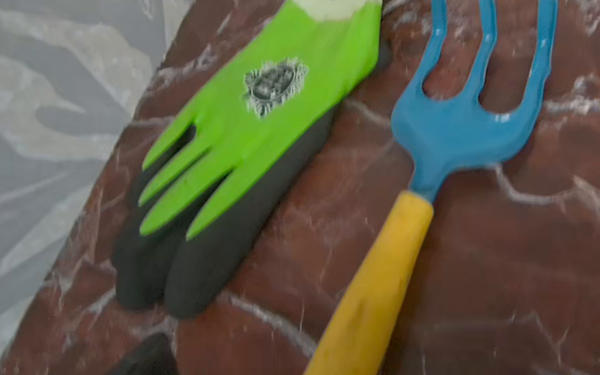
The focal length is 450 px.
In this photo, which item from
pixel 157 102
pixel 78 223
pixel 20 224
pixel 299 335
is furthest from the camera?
pixel 20 224

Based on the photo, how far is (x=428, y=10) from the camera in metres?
0.26

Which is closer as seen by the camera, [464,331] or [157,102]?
[464,331]

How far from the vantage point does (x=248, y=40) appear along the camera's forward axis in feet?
1.07

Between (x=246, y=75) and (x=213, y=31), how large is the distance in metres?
0.09

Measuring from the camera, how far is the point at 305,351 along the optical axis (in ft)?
0.68

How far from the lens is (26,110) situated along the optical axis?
14.16 inches

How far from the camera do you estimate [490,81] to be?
21.6 centimetres

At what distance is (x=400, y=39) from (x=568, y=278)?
0.513ft

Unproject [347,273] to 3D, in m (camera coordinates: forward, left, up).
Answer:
(0.213, -0.023, -0.035)

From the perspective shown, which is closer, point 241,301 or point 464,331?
point 464,331

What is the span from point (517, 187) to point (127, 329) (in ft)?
0.66

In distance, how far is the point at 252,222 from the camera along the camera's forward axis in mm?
239

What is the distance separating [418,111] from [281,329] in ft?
0.37

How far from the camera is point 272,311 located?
22.3 cm

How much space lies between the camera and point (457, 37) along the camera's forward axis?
0.24 metres

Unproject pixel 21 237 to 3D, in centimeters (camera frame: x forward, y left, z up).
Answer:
(36.4, 18.2, -2.6)
